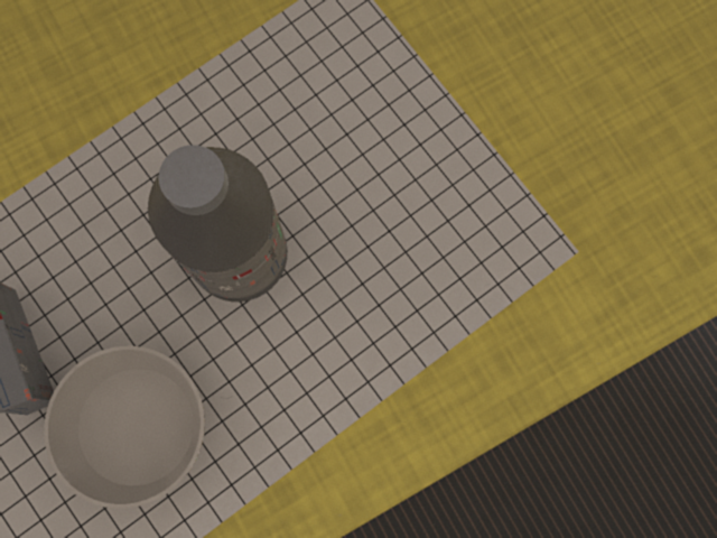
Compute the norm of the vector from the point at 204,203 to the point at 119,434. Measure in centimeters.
19.9cm
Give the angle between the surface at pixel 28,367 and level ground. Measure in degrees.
90°
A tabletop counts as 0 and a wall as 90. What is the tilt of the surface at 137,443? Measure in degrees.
0°
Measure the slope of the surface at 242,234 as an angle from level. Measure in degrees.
60°
